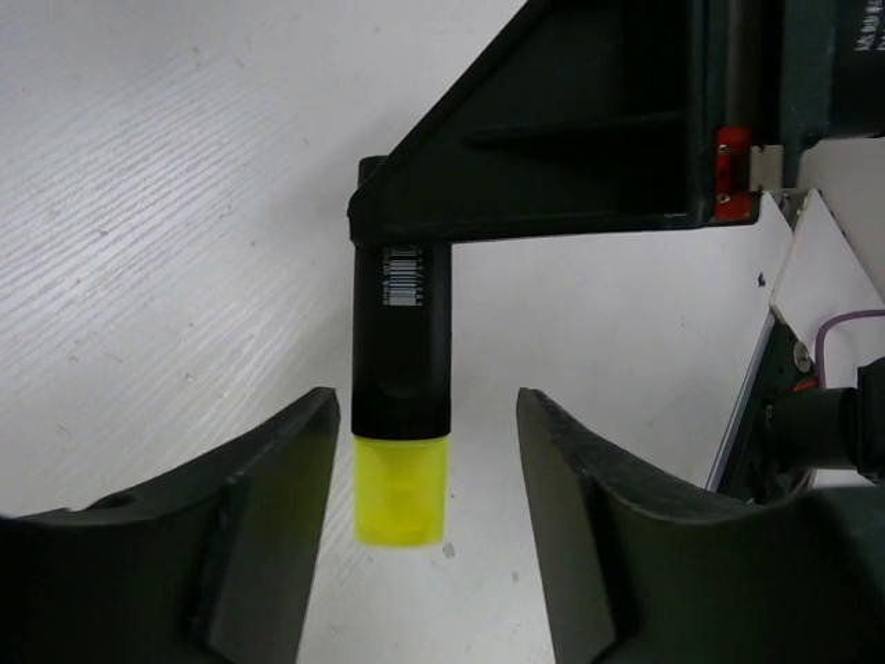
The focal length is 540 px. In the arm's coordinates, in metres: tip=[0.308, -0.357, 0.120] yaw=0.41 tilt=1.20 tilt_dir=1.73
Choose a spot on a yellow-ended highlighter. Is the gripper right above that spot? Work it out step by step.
Yellow-ended highlighter: at (401, 407)
Going straight down, the gripper lands at: (425, 398)
Offset right in the image ≈ -0.008 m
Offset up in the image ≈ -0.004 m
Image right, in the arm's axes = (cos(yaw), sin(yaw)) = (cos(0.41), sin(0.41)) = (0.917, 0.399)
Image up, in the arm's axes = (-sin(yaw), cos(yaw)) = (-0.399, 0.917)
Move = offset right · image right + offset up · image up = -0.008 · (0.917, 0.399) + (-0.004) · (-0.399, 0.917) = (-0.006, -0.007) m
New position = tip + move = (0.308, -0.357) + (-0.006, -0.007) = (0.302, -0.364) m
Length of the move = √((-0.006)² + (-0.007)²) = 0.009 m
Lined up (within 0.02 m)? 0.009 < 0.02, so yes
